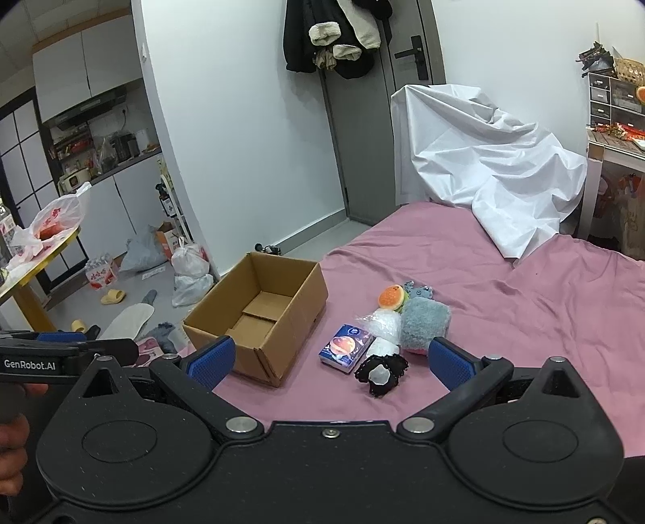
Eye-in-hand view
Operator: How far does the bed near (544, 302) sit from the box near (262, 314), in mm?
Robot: That's roughly 476mm.
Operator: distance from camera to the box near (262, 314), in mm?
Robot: I'd say 514mm.
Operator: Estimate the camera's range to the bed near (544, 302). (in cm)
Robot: It's roughly 38.7cm from the lens.
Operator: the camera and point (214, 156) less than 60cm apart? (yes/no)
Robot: no
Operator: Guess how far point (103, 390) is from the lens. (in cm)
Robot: Close to 6.6cm.
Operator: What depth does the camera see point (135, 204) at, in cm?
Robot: 194.4cm, roughly.
